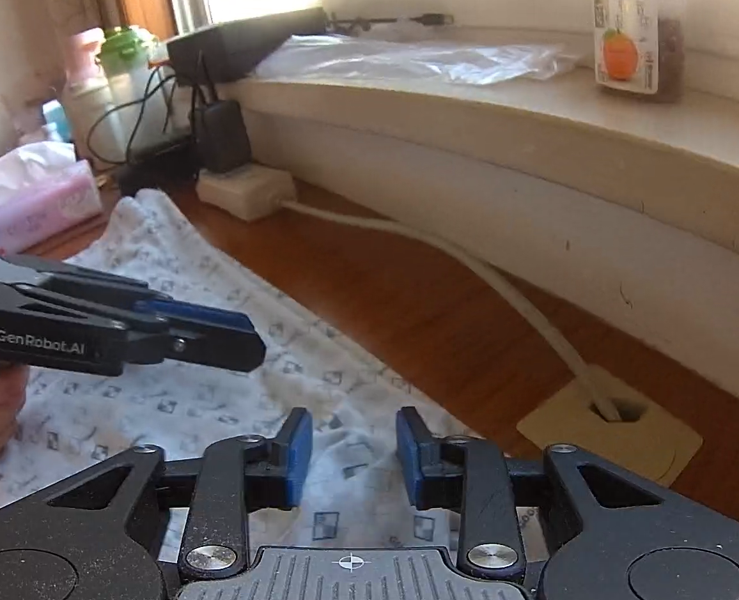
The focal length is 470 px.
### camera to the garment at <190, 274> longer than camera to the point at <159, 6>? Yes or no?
No.

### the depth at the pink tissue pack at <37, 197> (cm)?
43.6 cm.

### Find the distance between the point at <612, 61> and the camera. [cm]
18.7 cm.

